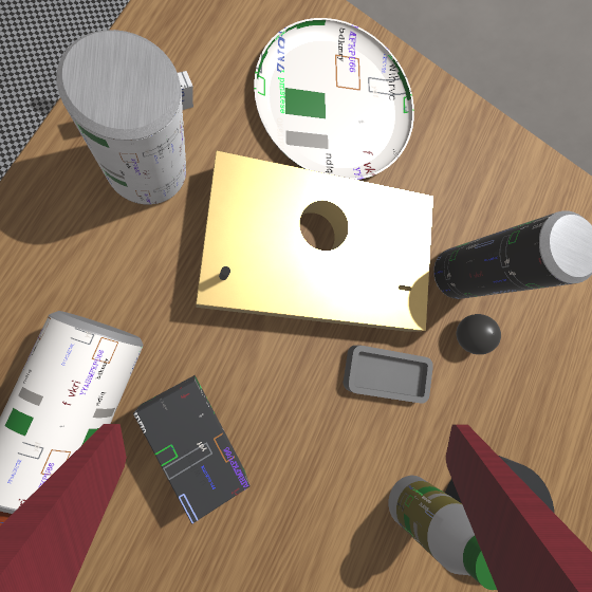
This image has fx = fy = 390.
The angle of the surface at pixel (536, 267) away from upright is 0°.
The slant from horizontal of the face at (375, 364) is 0°.
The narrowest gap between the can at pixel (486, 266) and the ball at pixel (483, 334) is 1.7 centimetres.
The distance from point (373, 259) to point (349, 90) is 18.1 centimetres.
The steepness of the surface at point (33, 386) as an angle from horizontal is 29°.
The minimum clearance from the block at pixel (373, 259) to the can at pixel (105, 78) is 2.3 centimetres.
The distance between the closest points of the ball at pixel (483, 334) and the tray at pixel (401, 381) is 3.5 centimetres.
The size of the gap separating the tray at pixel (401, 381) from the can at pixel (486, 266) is 6.8 centimetres.
